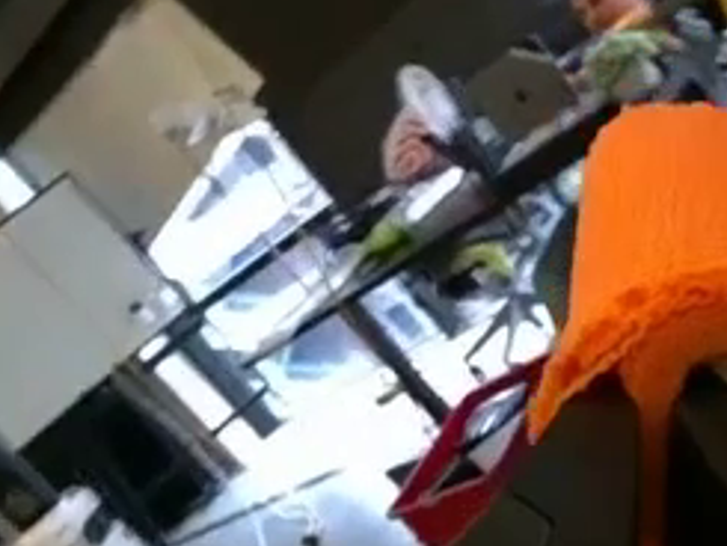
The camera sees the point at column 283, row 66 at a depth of 4.19 metres.
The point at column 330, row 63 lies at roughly 4.08 metres from the camera.
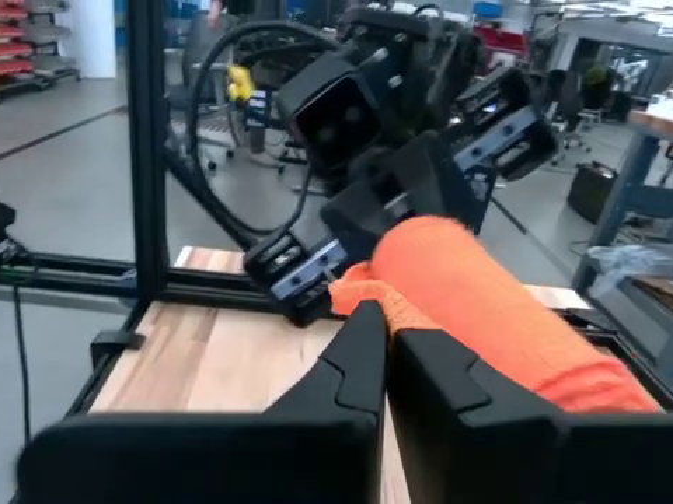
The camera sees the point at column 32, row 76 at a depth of 4.43 metres.
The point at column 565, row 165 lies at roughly 4.74 metres from the camera.
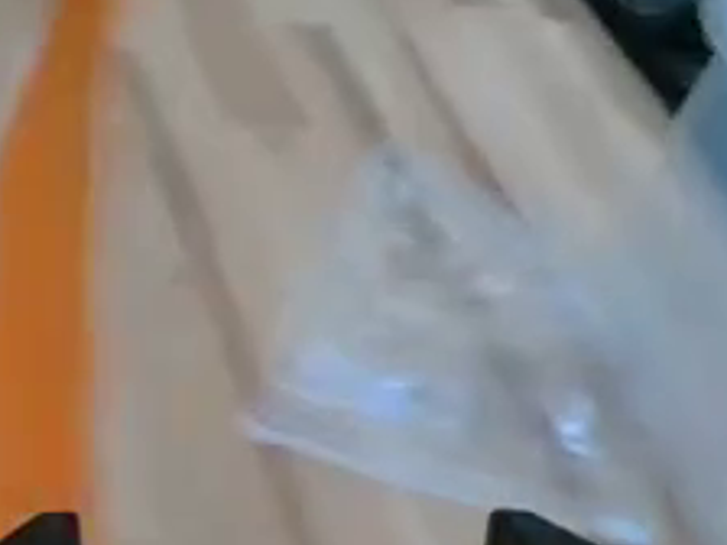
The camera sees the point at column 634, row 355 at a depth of 0.49 metres.
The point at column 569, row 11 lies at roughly 0.68 metres from the camera.
